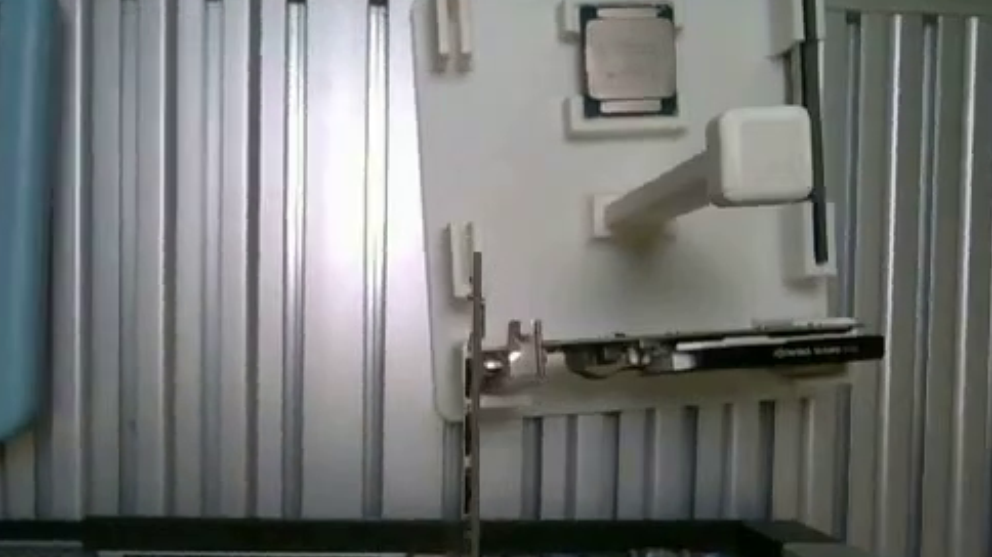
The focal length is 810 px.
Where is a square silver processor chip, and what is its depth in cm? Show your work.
Position in the image: (630, 54)
Edge pixels: (629, 7), (629, 111)
Size in pixels = 111 − 7 = 104 px
Real size ≈ 4.9 cm
Depth = focal length × real size / size in pixels = 810 × 4.9 / 104 = 38.2 cm
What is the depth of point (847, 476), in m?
0.409
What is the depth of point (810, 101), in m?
0.376
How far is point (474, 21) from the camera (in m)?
0.386
